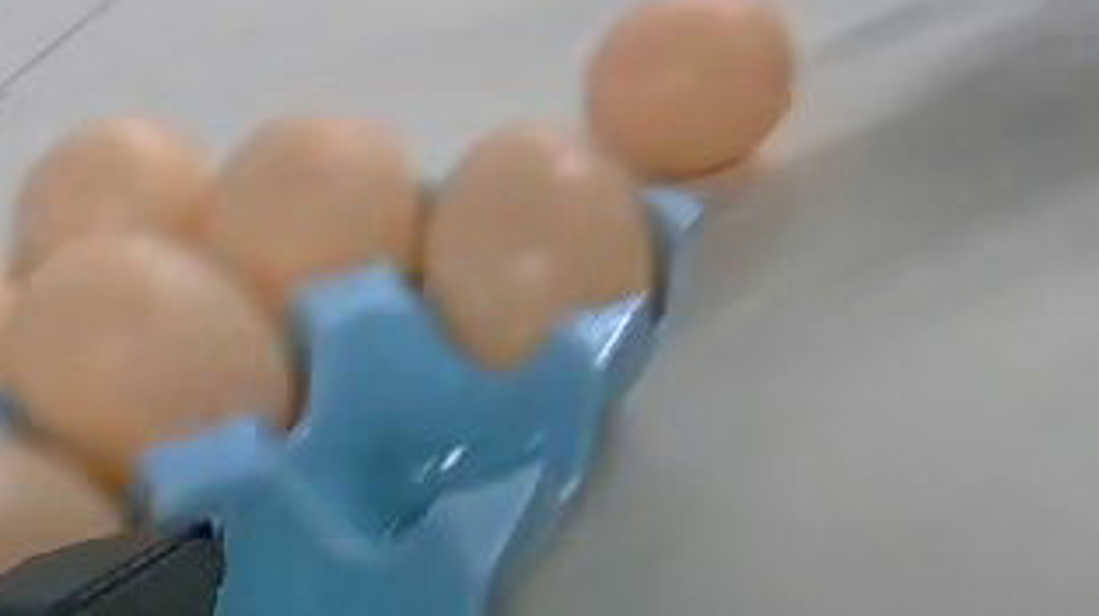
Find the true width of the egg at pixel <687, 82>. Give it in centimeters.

4.7

